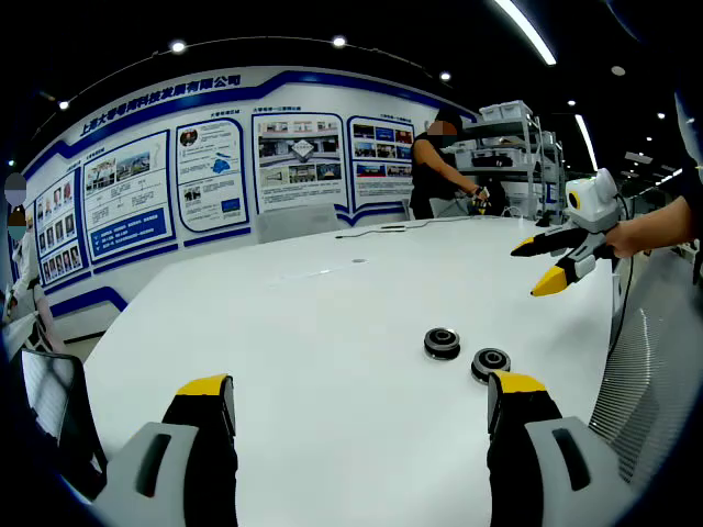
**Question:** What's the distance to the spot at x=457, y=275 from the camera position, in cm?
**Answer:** 47.6 cm.

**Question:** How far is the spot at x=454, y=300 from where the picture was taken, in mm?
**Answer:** 369 mm.

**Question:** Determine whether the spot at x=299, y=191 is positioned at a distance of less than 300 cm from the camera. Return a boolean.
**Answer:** True

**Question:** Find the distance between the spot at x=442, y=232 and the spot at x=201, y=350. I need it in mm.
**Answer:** 973 mm.

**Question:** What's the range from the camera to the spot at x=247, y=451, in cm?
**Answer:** 13.1 cm.

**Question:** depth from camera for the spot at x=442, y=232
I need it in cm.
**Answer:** 97.9 cm.

